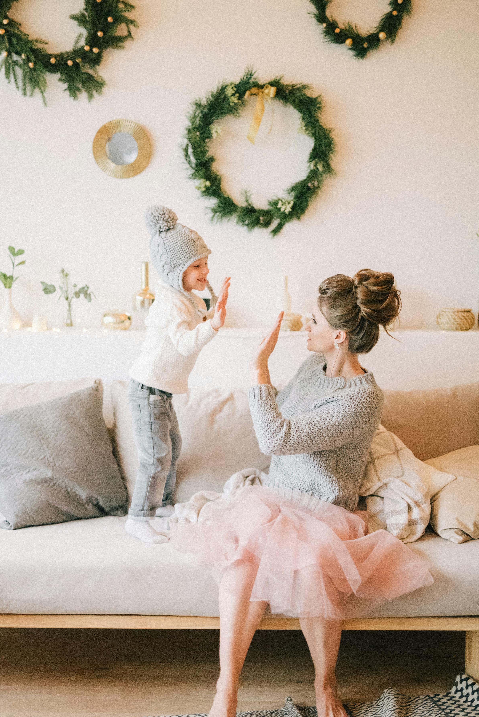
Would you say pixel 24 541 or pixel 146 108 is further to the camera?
pixel 146 108

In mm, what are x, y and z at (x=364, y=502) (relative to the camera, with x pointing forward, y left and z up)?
(1981, -396, -454)

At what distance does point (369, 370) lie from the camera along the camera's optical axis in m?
2.43

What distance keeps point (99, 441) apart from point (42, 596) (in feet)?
1.95

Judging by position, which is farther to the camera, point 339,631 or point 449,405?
point 449,405

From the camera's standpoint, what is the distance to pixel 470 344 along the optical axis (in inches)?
105

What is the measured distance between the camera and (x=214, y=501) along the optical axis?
1.98 meters

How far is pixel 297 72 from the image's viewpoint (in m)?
2.84

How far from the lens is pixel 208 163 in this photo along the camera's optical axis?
2.81 meters

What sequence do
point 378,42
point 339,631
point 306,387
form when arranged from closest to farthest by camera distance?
point 339,631
point 306,387
point 378,42

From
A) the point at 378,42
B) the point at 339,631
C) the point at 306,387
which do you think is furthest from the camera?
the point at 378,42

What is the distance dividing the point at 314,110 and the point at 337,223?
50 cm

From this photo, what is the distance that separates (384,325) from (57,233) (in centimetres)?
169

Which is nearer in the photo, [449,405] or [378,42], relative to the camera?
[449,405]

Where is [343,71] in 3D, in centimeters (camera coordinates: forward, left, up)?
(284, -47, 128)

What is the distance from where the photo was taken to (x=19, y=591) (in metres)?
1.72

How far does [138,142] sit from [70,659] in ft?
6.92

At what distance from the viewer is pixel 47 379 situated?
2652 mm

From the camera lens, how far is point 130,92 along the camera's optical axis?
2828 mm

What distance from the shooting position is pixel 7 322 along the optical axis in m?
2.78

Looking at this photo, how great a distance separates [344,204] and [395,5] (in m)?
0.86

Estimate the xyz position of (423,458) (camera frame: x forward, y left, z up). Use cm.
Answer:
(222, -65, -35)

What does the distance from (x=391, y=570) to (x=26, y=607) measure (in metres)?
1.00
